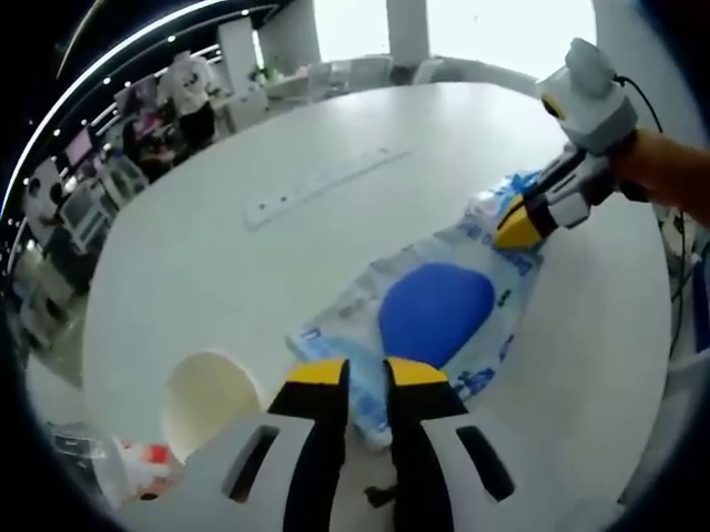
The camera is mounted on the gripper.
camera range gap the surface at <293, 165> over the surface at <531, 258> ... 20.3 cm.
nearer the camera, the surface at <204, 257> or the surface at <519, 143> ... The surface at <204, 257>.
the surface at <408, 157> z distance from camera ... 36.5 cm.
lens-to-surface at <381, 145> distance ... 40.5 cm.
